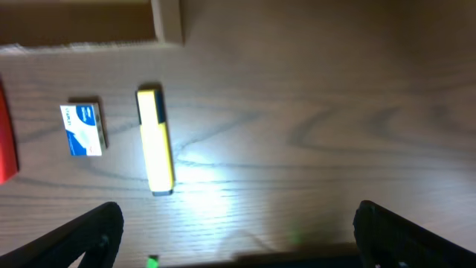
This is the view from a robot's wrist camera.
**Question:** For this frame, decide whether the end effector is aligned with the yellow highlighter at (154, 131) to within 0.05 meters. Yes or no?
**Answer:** no

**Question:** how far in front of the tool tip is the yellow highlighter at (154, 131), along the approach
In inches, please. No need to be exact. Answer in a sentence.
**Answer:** In the gripper's forward direction, the gap from the tips to the yellow highlighter at (154, 131) measures 6 inches.

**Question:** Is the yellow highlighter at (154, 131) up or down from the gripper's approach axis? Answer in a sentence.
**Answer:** In the gripper's own frame, the vertical direction toward the yellow highlighter at (154, 131) is down.

